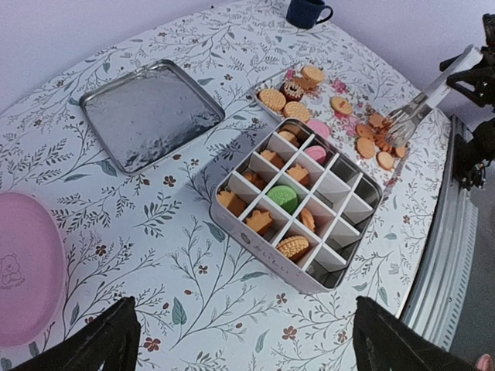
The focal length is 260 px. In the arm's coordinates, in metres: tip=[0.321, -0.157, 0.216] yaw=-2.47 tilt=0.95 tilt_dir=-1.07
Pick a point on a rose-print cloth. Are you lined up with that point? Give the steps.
Rose-print cloth: at (143, 239)
Spot straight below the gripper: (204, 311)
Offset right in the picture ≈ -0.079 m
Offset up in the picture ≈ 0.081 m
Picture right, in the arm's axes = (cos(yaw), sin(yaw)) = (cos(-2.47), sin(-2.47)) = (-0.783, -0.622)
Picture up, in the arm's axes = (-sin(yaw), cos(yaw)) = (0.622, -0.783)
Move = offset right * picture right + offset up * picture up = -0.079 * (-0.783, -0.622) + 0.081 * (0.622, -0.783) = (0.112, -0.014) m
Target = tip + move = (0.321, -0.157) + (0.112, -0.014) = (0.433, -0.171) m
Length of the move = sqrt(0.112^2 + (-0.014)^2) = 0.113 m
Lined up (within 0.02 m)? 0.113 >= 0.02, so no
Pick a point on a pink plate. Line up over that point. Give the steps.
Pink plate: at (32, 247)
Spot straight below the gripper: (204, 311)
Offset right in the picture ≈ -0.227 m
Offset up in the picture ≈ 0.047 m
Picture right, in the arm's axes = (cos(yaw), sin(yaw)) = (cos(-2.47), sin(-2.47)) = (-0.783, -0.622)
Picture up, in the arm's axes = (-sin(yaw), cos(yaw)) = (0.622, -0.783)
Move = offset right * picture right + offset up * picture up = -0.227 * (-0.783, -0.622) + 0.047 * (0.622, -0.783) = (0.207, 0.104) m
Target = tip + move = (0.321, -0.157) + (0.207, 0.104) = (0.528, -0.053) m
Length of the move = sqrt(0.207^2 + 0.104^2) = 0.232 m
Already lined up (within 0.02 m)? 0.232 >= 0.02, so no
